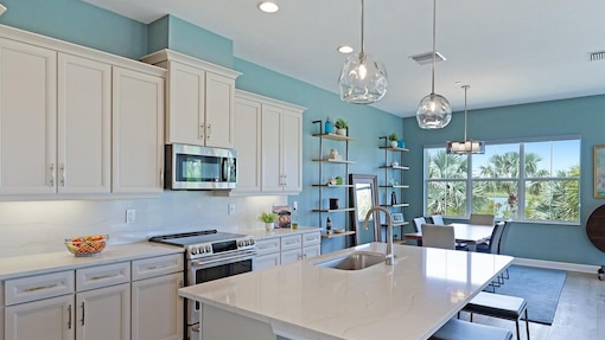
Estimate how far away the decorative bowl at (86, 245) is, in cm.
279.5
